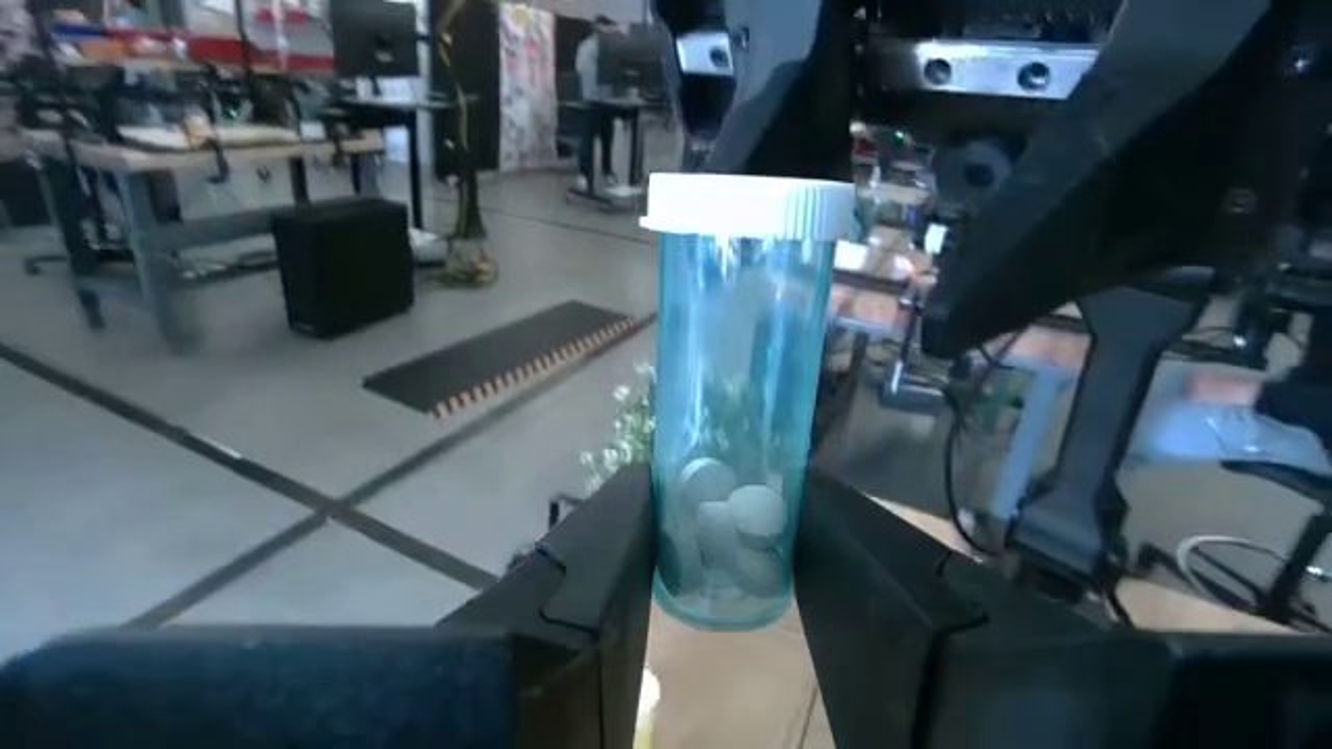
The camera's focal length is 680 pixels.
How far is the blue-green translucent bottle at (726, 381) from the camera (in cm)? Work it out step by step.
Actual size ≈ 6.2 cm
Opposite edges: (696, 624), (752, 178)
Size in pixels = √((752 − 696)² + (624 − 178)²) = 450 px
Distance from the camera = focal length × actual size ÷ size in pixels = 680 × 6.2 ÷ 450 = 9.4 cm
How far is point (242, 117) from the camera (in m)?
3.231
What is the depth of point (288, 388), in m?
2.672
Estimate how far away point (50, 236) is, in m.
3.774
